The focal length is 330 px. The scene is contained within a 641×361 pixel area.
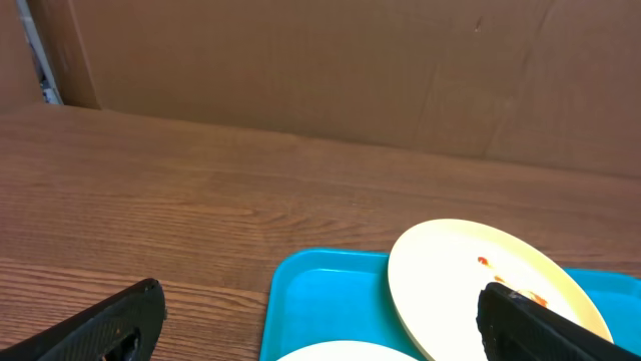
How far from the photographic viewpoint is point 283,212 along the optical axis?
0.402m

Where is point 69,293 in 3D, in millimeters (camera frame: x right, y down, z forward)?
(-211, 93, 269)

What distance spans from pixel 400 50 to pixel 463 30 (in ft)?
0.328

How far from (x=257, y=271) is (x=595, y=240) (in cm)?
44.7

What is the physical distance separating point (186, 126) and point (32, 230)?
300 millimetres

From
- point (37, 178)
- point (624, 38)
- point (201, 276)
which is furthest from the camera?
point (624, 38)

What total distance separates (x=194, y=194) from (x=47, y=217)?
15.0cm

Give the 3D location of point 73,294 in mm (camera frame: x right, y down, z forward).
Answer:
(-208, 94, 269)

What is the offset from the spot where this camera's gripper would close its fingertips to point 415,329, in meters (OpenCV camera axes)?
(0.073, 0.081, 0.156)

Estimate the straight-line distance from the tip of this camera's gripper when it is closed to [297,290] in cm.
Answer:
21.7

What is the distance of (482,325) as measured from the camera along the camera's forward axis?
9.4 centimetres

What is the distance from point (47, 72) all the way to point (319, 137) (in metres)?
0.545

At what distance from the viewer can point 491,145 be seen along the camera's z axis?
613 millimetres

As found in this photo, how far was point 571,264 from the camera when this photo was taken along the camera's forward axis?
38.4 cm

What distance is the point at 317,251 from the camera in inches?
12.88

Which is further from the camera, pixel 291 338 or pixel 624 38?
pixel 624 38

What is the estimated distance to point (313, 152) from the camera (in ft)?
1.817

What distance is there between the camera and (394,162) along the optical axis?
558 mm

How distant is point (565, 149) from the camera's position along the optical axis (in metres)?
0.611

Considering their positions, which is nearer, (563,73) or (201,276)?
(201,276)

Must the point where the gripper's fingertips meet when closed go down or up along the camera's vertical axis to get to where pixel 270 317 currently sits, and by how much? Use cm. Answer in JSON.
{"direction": "down", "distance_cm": 7.5}

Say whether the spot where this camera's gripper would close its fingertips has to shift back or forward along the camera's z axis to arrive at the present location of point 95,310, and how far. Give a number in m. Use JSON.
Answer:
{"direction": "back", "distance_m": 0.024}

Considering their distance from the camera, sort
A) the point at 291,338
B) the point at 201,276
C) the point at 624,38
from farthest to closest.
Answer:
the point at 624,38 > the point at 201,276 > the point at 291,338

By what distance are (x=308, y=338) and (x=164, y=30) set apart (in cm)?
54.9

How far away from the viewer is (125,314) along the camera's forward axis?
77mm

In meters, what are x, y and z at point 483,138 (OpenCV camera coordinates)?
(0.301, -0.080, 0.606)

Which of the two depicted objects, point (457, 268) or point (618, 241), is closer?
point (457, 268)
